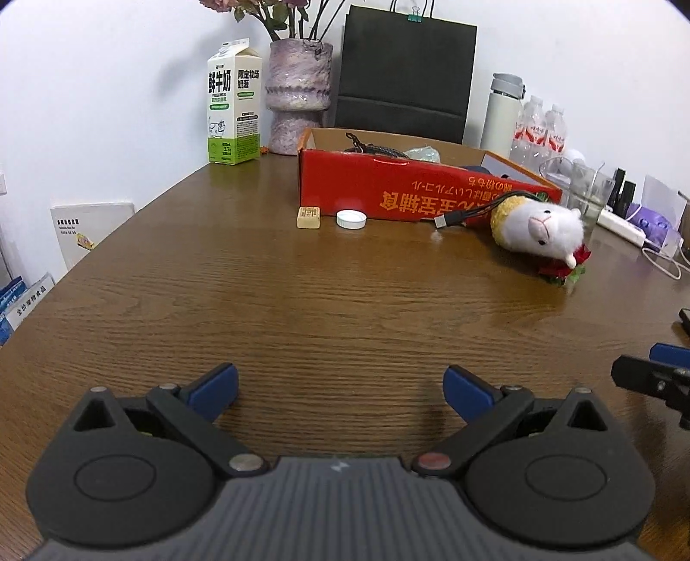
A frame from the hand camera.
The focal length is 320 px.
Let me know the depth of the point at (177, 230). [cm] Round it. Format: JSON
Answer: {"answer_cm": 29}
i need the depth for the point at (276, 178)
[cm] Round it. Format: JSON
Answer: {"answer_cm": 45}
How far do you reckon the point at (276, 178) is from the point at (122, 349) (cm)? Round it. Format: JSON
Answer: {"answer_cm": 35}
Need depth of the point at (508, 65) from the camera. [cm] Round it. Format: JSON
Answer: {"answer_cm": 53}
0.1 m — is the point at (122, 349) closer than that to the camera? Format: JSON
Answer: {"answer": false}
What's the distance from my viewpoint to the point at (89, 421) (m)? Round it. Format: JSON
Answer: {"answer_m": 0.06}
